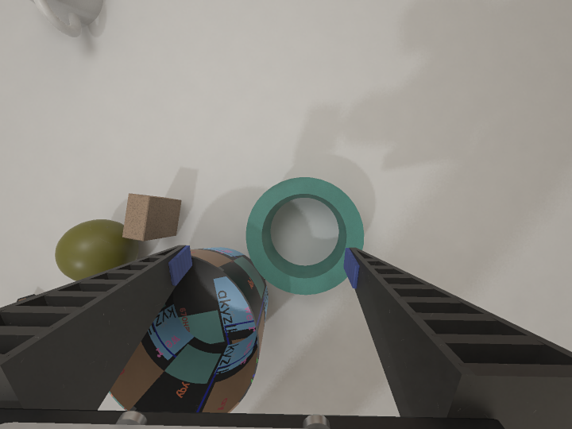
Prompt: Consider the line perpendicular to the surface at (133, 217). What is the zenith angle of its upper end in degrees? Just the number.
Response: 0

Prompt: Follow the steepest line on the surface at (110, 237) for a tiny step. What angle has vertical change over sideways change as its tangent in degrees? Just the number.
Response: 64

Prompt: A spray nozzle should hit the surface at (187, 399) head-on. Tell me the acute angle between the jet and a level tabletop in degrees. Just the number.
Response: 6

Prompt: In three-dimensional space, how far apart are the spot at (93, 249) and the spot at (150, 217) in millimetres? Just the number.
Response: 58

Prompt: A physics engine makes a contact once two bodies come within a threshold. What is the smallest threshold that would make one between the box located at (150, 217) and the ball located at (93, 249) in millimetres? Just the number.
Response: 12

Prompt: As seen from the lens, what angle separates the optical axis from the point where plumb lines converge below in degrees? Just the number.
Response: 6

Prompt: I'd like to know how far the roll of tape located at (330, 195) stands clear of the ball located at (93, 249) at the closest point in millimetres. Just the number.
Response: 129

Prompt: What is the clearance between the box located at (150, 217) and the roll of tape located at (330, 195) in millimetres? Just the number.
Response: 95

